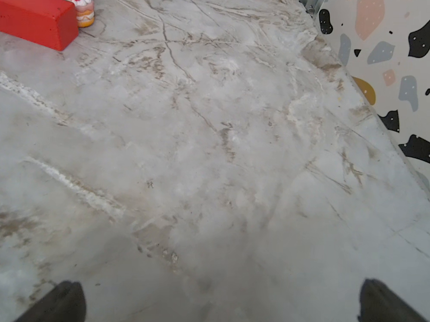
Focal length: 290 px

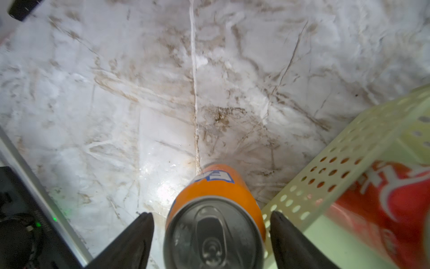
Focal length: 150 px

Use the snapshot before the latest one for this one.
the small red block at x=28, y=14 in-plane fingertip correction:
5.9 inches left and 2.5 inches up.
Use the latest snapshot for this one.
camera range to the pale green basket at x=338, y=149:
6.2 inches.
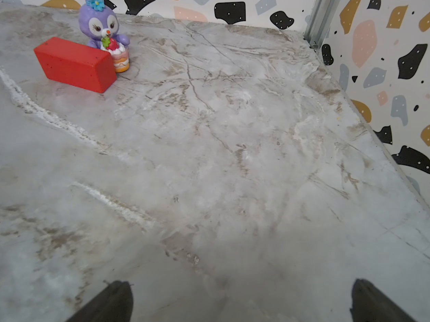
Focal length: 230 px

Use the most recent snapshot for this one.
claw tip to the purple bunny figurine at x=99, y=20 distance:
10.5 inches.
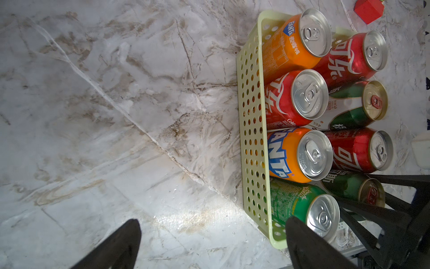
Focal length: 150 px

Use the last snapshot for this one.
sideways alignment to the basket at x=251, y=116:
2.3 inches right.
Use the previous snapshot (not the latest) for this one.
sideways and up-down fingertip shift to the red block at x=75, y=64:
6.1 inches left and 2.6 inches up.
